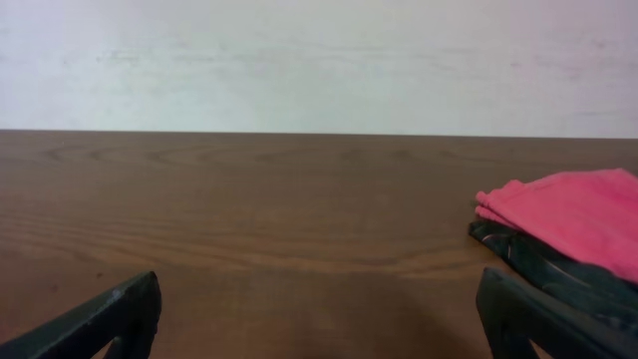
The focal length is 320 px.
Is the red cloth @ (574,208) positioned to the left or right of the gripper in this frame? Right.
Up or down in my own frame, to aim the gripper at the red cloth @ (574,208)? Down.
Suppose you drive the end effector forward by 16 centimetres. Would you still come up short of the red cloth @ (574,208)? Yep.
